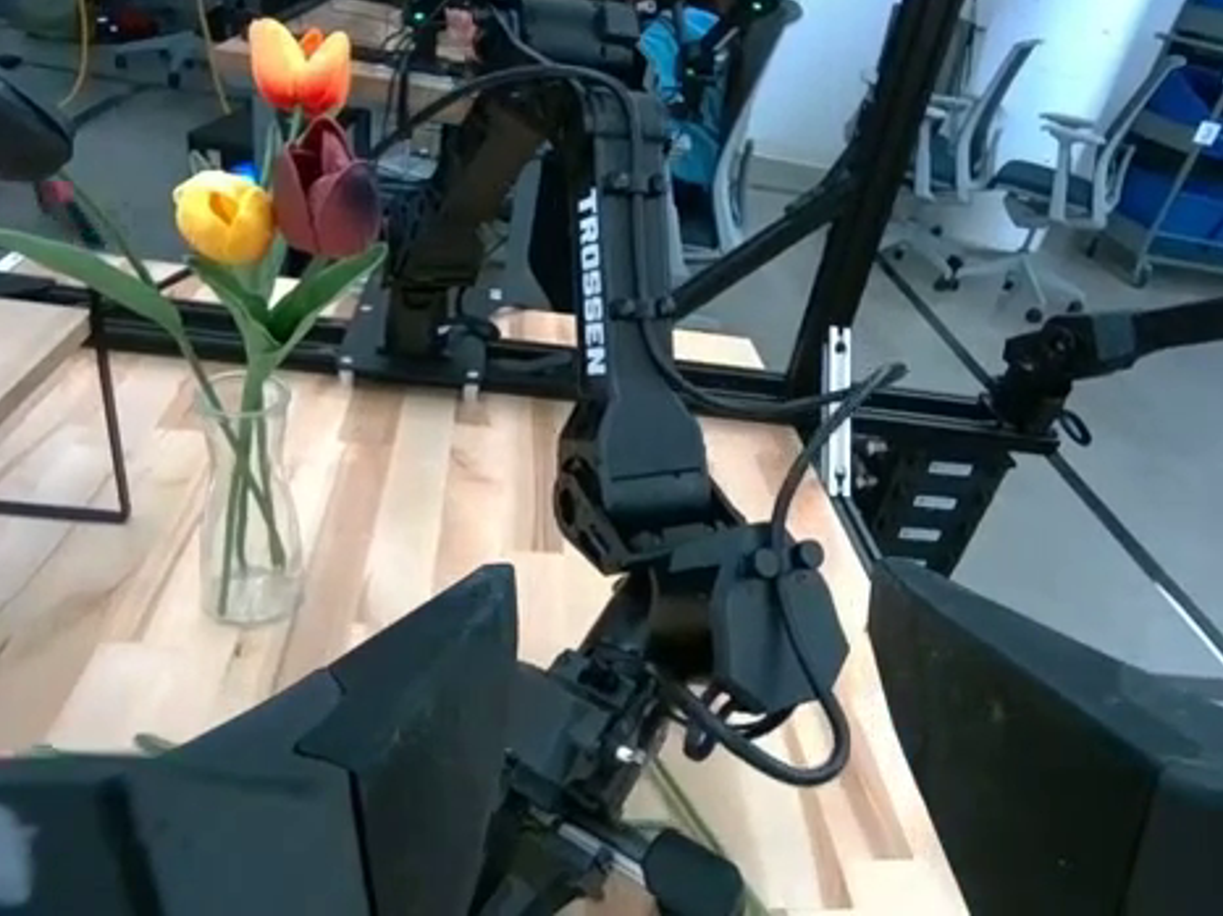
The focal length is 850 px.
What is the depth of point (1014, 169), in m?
3.89
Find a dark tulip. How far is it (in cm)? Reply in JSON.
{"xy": [3, 127], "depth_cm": 28.0}
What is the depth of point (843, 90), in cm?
399.8
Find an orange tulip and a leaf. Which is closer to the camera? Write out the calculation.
Orange tulip: pixel (300, 66), depth ≈ 41.4 cm
Leaf: pixel (61, 258), depth ≈ 33.2 cm
Compare the depths: 33.2 < 41.4
Closer to the camera: leaf
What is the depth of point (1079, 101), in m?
3.84
